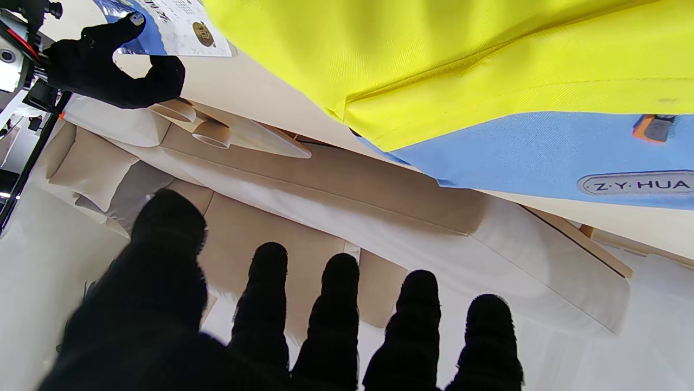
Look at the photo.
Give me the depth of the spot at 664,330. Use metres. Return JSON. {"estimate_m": 0.464}
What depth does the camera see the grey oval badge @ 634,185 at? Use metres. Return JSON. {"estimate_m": 0.202}
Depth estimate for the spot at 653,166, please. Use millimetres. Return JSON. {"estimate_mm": 184}
